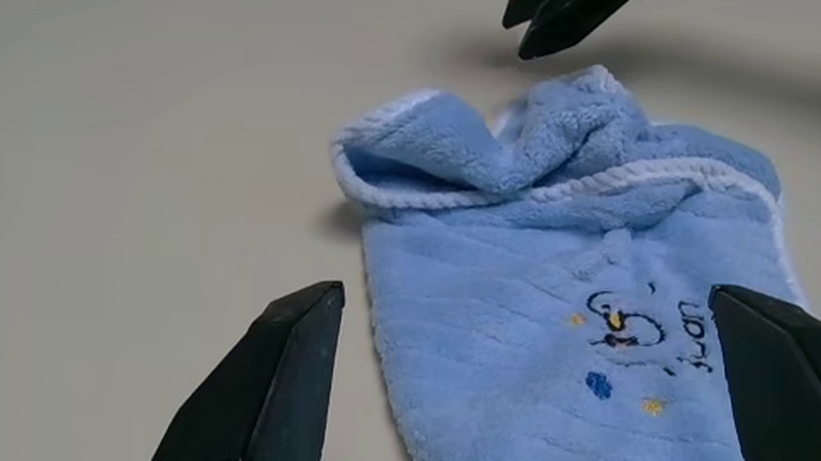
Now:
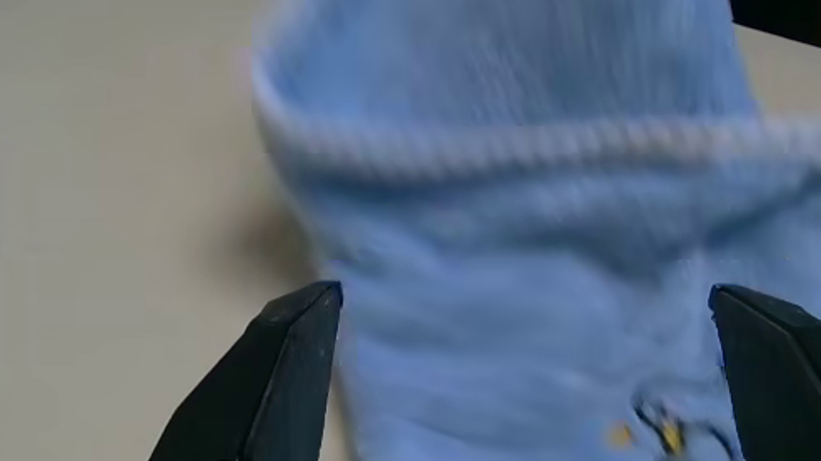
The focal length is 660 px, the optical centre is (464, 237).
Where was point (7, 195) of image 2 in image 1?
[8, 194]
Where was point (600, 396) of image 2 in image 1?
[536, 272]
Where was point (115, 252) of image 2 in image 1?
[112, 225]
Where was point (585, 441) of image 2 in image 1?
[525, 307]
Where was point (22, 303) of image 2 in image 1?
[43, 278]
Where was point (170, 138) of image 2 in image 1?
[140, 122]
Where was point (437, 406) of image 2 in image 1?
[400, 300]
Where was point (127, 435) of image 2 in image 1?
[152, 361]
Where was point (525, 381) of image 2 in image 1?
[472, 270]
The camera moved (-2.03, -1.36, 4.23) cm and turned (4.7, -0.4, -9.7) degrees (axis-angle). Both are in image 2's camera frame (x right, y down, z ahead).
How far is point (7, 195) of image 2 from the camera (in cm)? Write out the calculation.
In image 1: (8, 194)
Lens distortion: small
Without the rotation = (8, 194) rotated by (-4.7, 0.4, 9.7) degrees = (27, 173)
Disparity in y = 173 − 195 = -22 px
Pixels from centre = 173 − 237 = -64 px
Depth = (focal length × move down − pixels from centre × move ahead) / disparity = (660 × (-1.36) − (-64) × 4.23) / (-22) = (-897.6 − (-270.72)) / (-22) = -626.88 / (-22) = 28.5 cm
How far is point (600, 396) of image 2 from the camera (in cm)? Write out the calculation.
In image 1: (536, 272)
Lens distortion: small
Without the rotation = (536, 272) rotated by (-4.7, 0.4, 9.7) degrees = (530, 339)
Disparity in x = 530 − 600 = -70 px
Pixels from centre = 530 − 464 = 66 px
Depth = (focal length × move right − pixels from centre × move ahead) / disparity = (660 × (-2.03) − 66 × 4.23) / (-70) = (-1339.8 − 279.18) / (-70) = -1618.98 / (-70) = 23.1 cm
